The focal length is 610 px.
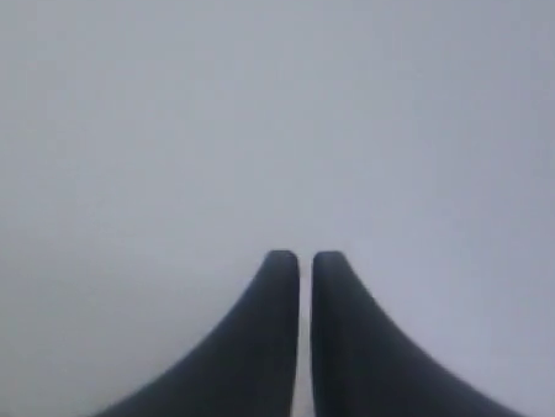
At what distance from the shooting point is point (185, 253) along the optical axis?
2.274ft

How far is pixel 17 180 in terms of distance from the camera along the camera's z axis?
2.217 ft

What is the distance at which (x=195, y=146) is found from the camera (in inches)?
26.69

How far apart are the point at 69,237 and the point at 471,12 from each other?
1.666 feet

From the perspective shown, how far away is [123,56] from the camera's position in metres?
0.662

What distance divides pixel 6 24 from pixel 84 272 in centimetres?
27.8

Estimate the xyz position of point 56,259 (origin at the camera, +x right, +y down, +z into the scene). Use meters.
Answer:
(-0.240, 0.054, 0.687)

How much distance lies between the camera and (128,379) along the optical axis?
70.5 cm

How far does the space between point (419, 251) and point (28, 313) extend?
437 mm

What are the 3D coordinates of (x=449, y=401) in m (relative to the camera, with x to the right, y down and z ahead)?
(0.020, 0.022, 0.072)

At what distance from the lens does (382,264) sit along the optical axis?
703mm

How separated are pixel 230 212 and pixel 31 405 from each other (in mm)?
295

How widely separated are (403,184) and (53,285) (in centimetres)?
40.2

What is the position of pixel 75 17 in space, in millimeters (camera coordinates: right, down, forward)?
(-217, -206, 655)

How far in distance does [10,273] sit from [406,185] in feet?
1.458

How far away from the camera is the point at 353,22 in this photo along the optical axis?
0.659 metres

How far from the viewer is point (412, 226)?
698 millimetres

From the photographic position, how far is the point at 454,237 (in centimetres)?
70.2
